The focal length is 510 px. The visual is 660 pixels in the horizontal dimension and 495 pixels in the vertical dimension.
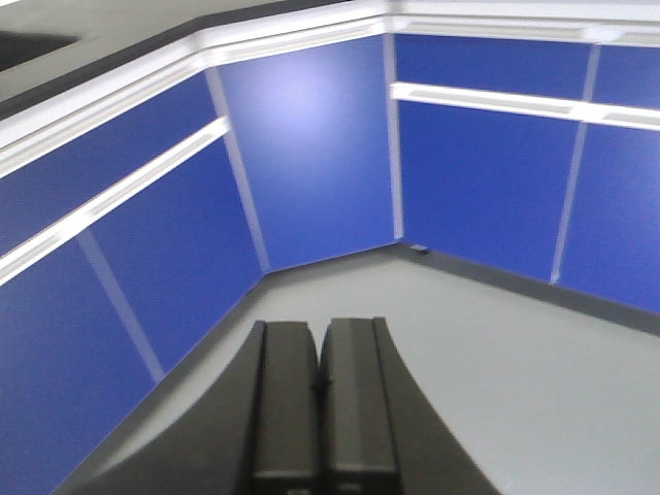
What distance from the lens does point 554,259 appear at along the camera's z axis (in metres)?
1.146

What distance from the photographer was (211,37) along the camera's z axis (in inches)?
38.82

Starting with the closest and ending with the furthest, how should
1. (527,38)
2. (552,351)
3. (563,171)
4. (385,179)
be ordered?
(527,38)
(563,171)
(552,351)
(385,179)

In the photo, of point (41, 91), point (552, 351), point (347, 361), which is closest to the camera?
point (347, 361)

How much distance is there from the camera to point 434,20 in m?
0.994

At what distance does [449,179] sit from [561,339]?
17.02 inches

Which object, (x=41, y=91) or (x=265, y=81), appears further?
(x=265, y=81)

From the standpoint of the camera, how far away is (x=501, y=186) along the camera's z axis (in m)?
1.116

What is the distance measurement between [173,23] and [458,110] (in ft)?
1.945

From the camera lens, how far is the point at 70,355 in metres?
0.890

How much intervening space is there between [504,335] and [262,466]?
46.45 inches

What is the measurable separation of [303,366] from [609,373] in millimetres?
1149

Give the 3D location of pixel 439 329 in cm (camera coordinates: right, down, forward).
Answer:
(28.3, 24.3, 119.4)

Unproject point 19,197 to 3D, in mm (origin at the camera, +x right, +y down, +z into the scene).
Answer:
(-448, -44, 755)

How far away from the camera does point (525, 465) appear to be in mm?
923

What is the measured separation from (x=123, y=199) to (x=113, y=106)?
0.163 metres

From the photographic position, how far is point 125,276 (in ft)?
3.120

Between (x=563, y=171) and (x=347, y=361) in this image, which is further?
(x=563, y=171)

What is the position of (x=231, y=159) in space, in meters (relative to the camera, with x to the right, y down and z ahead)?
(-0.197, -0.150, 1.125)

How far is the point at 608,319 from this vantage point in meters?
1.153

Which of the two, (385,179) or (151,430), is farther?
(385,179)

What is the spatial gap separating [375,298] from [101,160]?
739mm

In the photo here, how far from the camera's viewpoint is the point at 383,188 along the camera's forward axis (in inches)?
50.00
